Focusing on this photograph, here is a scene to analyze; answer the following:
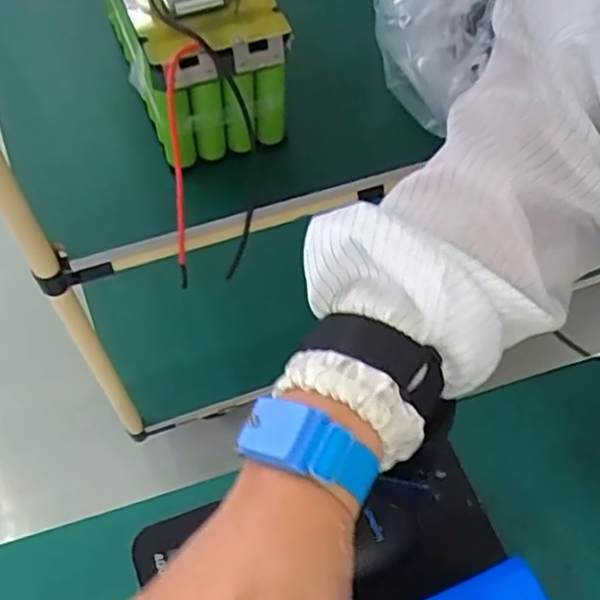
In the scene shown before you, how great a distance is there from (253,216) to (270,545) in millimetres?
532

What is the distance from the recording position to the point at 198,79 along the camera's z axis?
0.652 m

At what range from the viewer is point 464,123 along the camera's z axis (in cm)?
31.7

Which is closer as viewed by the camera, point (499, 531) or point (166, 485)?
point (499, 531)

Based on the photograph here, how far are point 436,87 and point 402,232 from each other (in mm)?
482

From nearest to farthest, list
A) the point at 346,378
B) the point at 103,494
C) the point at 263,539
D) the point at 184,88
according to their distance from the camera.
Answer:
the point at 263,539, the point at 346,378, the point at 184,88, the point at 103,494

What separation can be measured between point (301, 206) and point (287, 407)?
20.10 inches

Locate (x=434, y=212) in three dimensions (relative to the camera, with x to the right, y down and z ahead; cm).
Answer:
(6.1, -3.8, 31.0)

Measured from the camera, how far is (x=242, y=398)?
112.9 cm

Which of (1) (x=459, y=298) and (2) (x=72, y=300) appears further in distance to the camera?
(2) (x=72, y=300)

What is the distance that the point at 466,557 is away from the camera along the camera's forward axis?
1.214ft

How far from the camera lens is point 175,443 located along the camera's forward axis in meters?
1.208

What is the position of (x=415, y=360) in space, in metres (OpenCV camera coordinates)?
(0.050, 0.027, 0.291)

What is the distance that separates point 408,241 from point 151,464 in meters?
1.021

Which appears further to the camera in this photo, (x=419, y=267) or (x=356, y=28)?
(x=356, y=28)

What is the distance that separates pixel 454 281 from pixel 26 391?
3.753 feet

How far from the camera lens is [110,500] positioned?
1.179 m

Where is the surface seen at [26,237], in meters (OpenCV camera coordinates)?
(-0.258, -0.056, 0.641)

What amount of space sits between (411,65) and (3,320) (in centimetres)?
90.7

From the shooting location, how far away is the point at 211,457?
1258 millimetres

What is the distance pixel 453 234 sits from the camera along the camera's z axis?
306 millimetres

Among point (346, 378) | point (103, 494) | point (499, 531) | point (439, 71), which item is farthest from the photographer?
point (103, 494)

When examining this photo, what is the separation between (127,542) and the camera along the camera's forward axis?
382 millimetres
